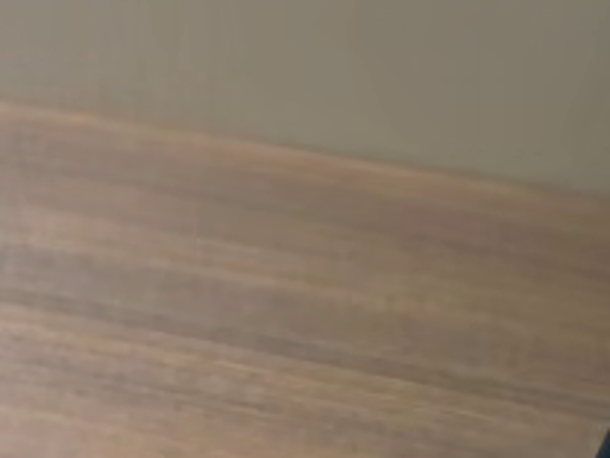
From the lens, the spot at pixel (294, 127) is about 25 in away.
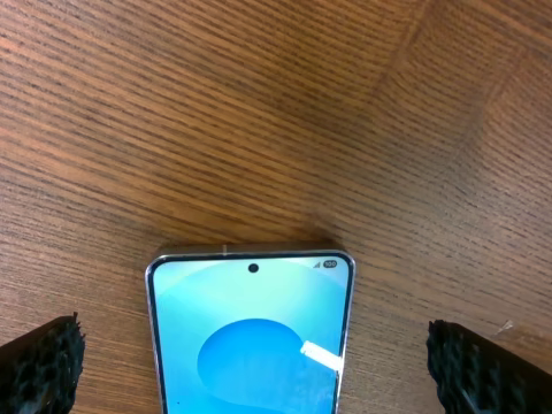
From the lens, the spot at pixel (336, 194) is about 5 in away.
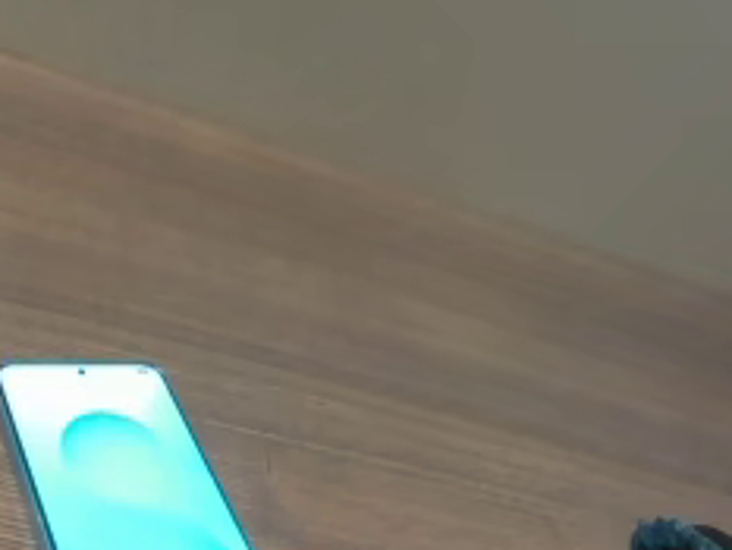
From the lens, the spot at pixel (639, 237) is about 29 in away.
